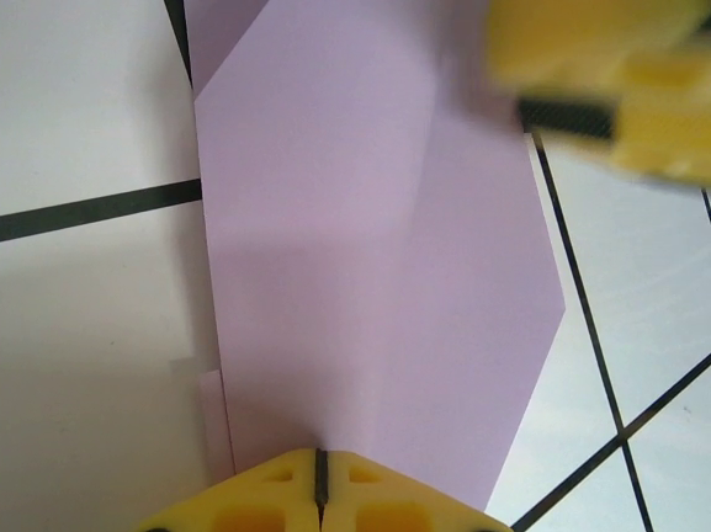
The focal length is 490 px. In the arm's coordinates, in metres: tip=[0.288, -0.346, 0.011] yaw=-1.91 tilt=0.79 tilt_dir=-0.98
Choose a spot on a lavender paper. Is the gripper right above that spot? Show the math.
Lavender paper: pixel (378, 271)
Going straight down, the gripper lands at: (312, 472)
Gap right in the image: about 0.017 m
Gap up in the image: about 0.043 m
Image right, in the arm's axes = (cos(yaw), sin(yaw)) = (cos(-1.91), sin(-1.91)) = (-0.333, -0.943)
Image up, in the arm's axes = (-sin(yaw), cos(yaw)) = (0.943, -0.333)
Move = gap right * image right + gap up * image up = 0.017 * (-0.333, -0.943) + 0.043 * (0.943, -0.333) = (0.035, -0.030) m
New position = tip + move = (0.288, -0.346) + (0.035, -0.030) = (0.323, -0.376) m
Distance to move = sqrt(0.035^2 + (-0.030)^2) = 0.046 m
Lined up (within 0.02 m)? 0.046 >= 0.02, so no
